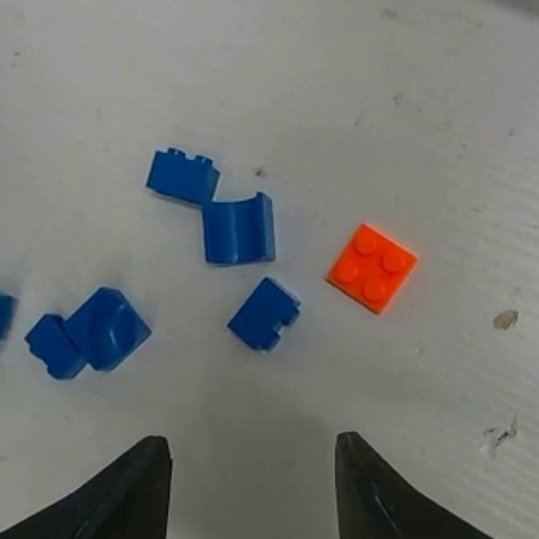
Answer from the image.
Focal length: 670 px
Operator: From the camera's viewpoint, would 'go right of the orange lego located at (x=376, y=264)' be a good hint for finding the blue brick located at (x=179, y=177)?
Robot: no
Operator: Going left to right through the image, is the orange lego located at (x=376, y=264) the first of the blue brick located at (x=179, y=177) and the orange lego located at (x=376, y=264) you would count?
Robot: no
